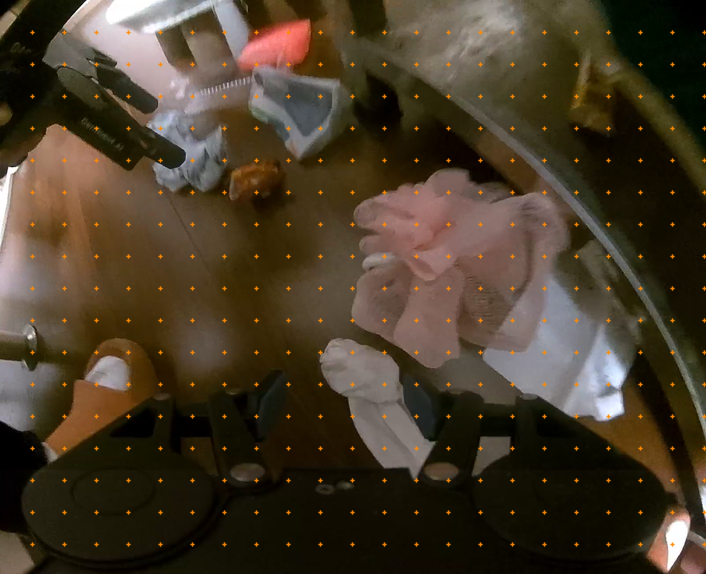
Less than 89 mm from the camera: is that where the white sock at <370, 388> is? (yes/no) no
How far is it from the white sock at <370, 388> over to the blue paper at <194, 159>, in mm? around 263 mm
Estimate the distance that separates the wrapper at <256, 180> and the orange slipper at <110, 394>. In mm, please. around 239 mm
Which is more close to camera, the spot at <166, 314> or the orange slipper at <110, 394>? the orange slipper at <110, 394>
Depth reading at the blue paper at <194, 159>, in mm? around 274 mm
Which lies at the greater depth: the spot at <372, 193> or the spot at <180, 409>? the spot at <372, 193>
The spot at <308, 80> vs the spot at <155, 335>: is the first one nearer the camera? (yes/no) yes
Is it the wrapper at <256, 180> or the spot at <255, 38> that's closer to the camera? the wrapper at <256, 180>
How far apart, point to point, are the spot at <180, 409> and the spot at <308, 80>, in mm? around 271 mm
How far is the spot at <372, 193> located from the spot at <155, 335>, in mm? around 254 mm
